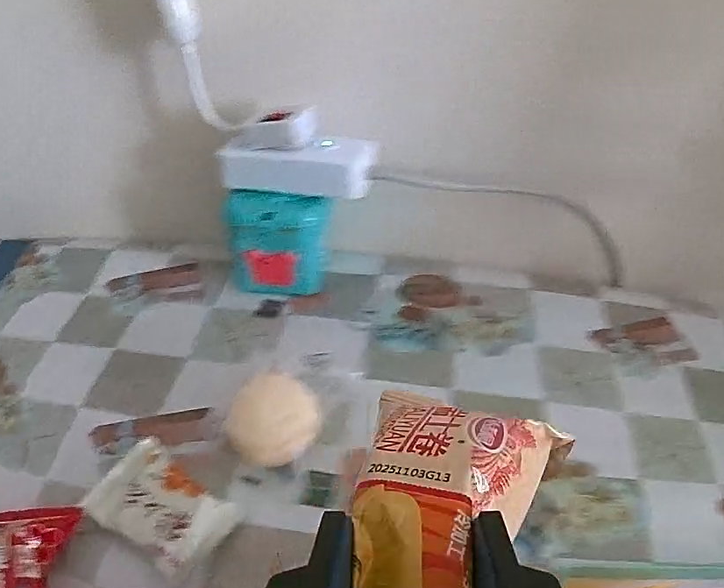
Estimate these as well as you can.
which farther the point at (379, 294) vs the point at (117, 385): The point at (379, 294)
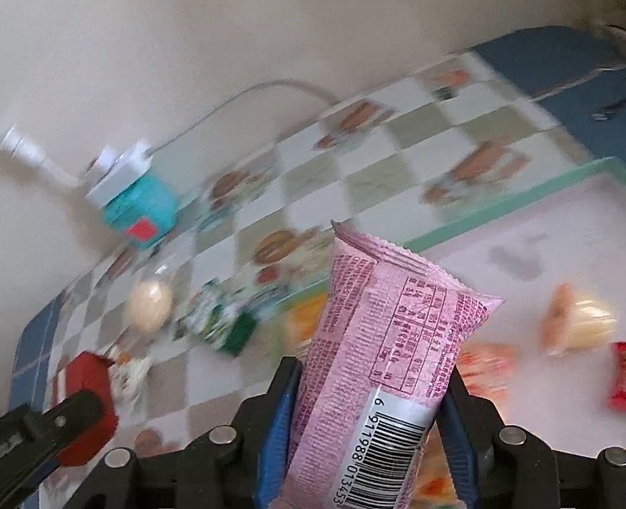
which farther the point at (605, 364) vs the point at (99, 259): The point at (99, 259)
